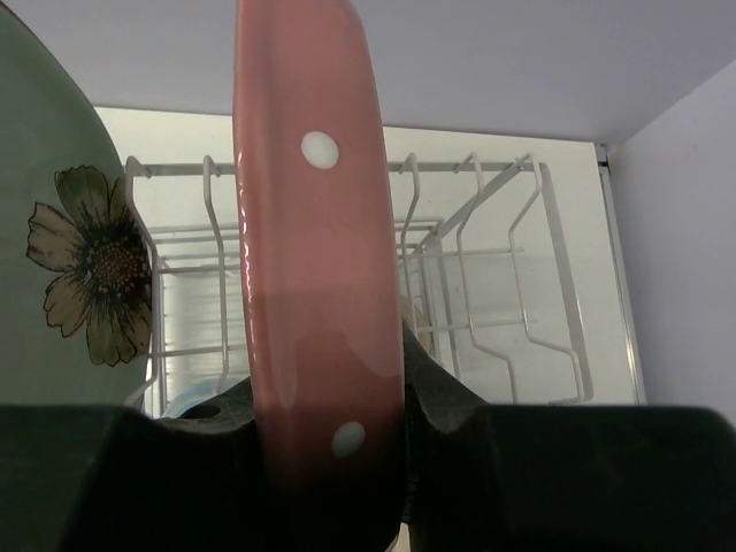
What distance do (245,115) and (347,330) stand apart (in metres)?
0.041

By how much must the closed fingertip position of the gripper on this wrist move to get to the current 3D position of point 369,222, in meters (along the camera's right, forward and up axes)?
(0.004, -0.067, 0.028)

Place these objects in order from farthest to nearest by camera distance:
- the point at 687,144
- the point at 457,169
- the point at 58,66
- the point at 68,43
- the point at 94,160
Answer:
the point at 687,144 > the point at 68,43 > the point at 457,169 > the point at 94,160 > the point at 58,66

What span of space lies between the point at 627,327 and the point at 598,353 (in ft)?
0.203

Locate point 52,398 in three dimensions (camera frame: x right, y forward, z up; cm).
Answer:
(-13.4, 18.4, -5.1)

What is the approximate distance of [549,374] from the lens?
1.705ft

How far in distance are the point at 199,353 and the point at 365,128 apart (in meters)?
0.428

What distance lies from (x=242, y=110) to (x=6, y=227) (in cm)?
14.8

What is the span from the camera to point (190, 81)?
0.460 m

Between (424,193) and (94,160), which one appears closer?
(94,160)

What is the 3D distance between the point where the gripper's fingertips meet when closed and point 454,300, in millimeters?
380

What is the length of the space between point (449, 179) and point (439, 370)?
0.471 meters

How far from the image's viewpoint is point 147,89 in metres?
0.471

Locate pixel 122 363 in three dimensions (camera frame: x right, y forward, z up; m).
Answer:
(-0.130, 0.228, -0.046)

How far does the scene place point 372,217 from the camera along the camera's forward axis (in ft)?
0.272

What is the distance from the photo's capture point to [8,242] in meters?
0.170

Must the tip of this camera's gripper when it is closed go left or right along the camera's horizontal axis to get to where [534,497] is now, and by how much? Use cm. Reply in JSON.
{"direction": "right", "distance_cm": 1.6}

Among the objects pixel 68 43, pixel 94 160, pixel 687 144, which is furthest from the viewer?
pixel 687 144

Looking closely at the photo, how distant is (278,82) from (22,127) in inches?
6.23

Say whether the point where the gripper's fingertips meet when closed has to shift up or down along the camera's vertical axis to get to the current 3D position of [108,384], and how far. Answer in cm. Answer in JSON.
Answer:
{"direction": "down", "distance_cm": 3.6}

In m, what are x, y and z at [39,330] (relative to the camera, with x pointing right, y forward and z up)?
(-0.138, 0.182, -0.023)

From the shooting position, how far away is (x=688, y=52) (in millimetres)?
443

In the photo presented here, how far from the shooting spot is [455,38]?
0.417 metres

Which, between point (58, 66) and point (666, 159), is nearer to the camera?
point (58, 66)

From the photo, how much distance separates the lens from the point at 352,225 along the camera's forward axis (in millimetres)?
81

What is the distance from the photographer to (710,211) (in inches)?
19.05
